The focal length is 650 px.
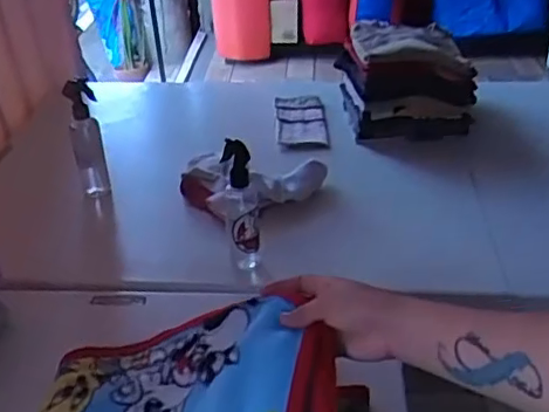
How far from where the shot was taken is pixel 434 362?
1.759 feet

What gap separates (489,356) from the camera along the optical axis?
48.4 centimetres

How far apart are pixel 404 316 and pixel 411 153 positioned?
0.766m

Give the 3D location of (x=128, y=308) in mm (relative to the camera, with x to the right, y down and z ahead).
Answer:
(-200, 140, 887)

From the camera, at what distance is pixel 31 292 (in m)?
0.901

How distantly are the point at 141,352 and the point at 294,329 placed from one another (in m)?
0.194

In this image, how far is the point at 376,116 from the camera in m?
1.207

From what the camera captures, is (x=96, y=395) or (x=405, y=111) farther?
(x=405, y=111)

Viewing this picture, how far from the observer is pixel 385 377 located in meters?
0.721

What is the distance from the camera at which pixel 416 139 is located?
124.9cm

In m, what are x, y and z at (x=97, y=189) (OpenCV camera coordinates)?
(-0.309, -0.030, 1.135)

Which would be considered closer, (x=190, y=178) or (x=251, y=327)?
(x=251, y=327)

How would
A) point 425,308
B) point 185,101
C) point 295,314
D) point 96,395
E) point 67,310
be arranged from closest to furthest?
point 425,308, point 295,314, point 96,395, point 67,310, point 185,101

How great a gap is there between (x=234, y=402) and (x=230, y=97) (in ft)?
3.269

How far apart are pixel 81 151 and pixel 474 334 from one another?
0.794 m

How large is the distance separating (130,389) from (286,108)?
0.835 meters

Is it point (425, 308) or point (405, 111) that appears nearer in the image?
point (425, 308)

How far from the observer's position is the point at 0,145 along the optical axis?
50.33 inches

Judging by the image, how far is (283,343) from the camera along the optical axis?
596mm

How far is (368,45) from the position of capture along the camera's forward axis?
4.002 ft

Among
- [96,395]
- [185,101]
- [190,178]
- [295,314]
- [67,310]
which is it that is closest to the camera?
[295,314]

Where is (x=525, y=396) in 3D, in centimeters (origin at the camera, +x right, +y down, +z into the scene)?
(17.9, 13.6, 46.7)

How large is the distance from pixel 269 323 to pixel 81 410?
0.219 metres
